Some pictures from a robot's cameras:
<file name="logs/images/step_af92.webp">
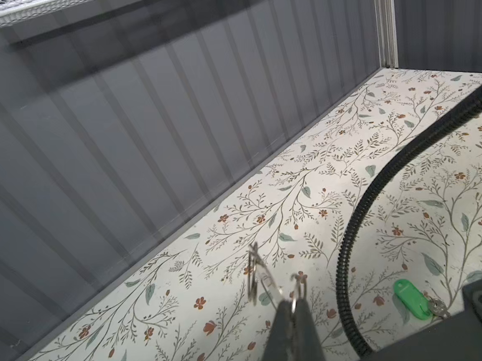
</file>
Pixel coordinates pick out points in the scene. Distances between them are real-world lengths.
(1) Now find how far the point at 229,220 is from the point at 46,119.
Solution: about 293 millimeters
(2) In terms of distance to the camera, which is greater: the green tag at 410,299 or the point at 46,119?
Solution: the point at 46,119
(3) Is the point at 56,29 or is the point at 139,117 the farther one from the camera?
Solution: the point at 139,117
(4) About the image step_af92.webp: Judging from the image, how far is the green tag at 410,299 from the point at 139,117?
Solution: about 455 millimeters
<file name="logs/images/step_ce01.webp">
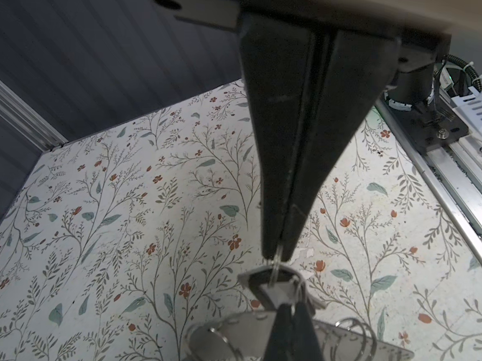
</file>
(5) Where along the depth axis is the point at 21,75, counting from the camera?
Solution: about 687 millimeters
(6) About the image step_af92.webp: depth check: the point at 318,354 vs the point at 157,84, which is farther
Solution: the point at 157,84
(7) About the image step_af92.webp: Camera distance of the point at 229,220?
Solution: about 512 millimeters
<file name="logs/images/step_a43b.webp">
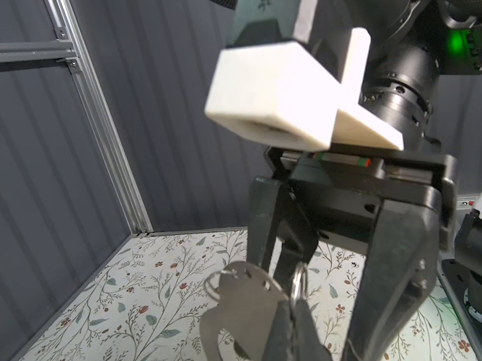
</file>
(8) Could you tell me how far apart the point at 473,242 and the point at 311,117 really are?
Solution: about 378 millimeters
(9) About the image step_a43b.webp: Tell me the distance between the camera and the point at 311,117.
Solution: about 76 millimeters
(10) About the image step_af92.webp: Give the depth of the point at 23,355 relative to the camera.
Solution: about 487 millimeters
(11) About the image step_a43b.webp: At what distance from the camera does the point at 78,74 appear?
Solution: about 720 millimeters
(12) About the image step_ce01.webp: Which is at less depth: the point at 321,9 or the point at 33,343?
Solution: the point at 321,9
